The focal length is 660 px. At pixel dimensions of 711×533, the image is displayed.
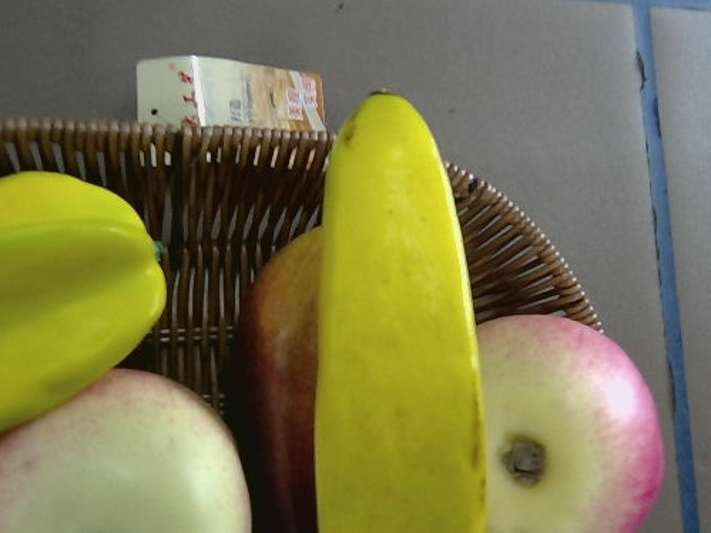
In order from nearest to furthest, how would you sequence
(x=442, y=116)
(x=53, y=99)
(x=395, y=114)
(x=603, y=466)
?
(x=395, y=114)
(x=603, y=466)
(x=53, y=99)
(x=442, y=116)

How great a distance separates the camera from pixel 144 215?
0.224m

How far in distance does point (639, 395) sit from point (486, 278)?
74 millimetres

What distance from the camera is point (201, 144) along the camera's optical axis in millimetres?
207

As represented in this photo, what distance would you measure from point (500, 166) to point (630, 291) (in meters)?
0.089

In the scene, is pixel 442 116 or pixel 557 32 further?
pixel 557 32

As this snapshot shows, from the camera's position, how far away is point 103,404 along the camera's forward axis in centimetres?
17.3

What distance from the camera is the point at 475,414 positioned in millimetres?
120

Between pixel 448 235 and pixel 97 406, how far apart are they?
0.346ft

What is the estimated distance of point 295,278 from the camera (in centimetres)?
20.6

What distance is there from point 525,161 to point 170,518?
0.703ft

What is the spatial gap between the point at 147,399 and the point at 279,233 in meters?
0.086

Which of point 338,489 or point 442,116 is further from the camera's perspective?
point 442,116

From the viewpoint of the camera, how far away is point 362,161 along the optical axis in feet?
0.458

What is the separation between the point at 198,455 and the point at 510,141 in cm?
19.9

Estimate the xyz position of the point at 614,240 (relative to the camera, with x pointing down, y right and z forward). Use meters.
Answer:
(-0.013, 0.123, 0.316)

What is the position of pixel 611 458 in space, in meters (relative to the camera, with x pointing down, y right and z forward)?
(0.055, 0.073, 0.193)

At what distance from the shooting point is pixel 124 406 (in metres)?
0.175

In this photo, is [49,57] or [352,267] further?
[49,57]

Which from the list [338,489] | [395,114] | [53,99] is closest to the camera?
[338,489]

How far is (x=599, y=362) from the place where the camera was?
0.670 feet

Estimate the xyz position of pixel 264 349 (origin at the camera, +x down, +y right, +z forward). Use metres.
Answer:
(0.026, -0.028, 0.205)

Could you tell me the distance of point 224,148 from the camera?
209 millimetres
